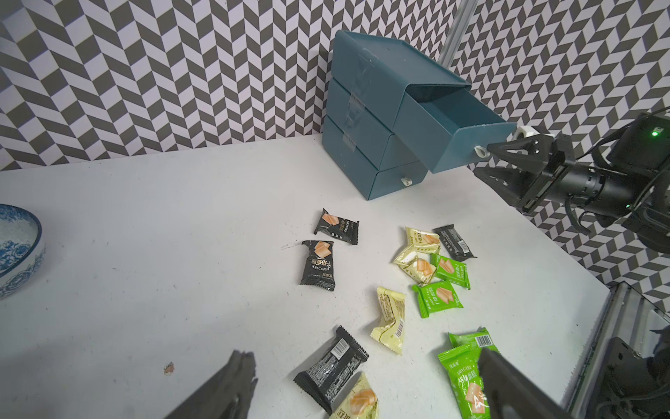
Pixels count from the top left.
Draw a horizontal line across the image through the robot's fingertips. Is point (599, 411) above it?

No.

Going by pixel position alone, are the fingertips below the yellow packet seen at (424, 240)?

Yes.

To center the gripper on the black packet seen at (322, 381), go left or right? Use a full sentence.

The black packet seen at (322, 381) is positioned to the gripper's left.

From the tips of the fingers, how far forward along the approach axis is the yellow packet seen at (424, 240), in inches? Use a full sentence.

Only counting the approach direction, the yellow packet seen at (424, 240) is forward of the fingertip plane by 13.5 inches.

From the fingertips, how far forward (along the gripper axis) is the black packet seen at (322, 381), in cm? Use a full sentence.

The approach-axis offset between the TCP and the black packet seen at (322, 381) is 10.5 centimetres.

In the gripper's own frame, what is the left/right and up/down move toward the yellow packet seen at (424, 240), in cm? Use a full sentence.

The sideways and vertical offset from the gripper's axis to the yellow packet seen at (424, 240) is 14.8 centimetres to the right and 15.9 centimetres down.

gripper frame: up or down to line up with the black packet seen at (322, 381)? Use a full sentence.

In the gripper's own frame, the vertical direction toward the black packet seen at (322, 381) is down.

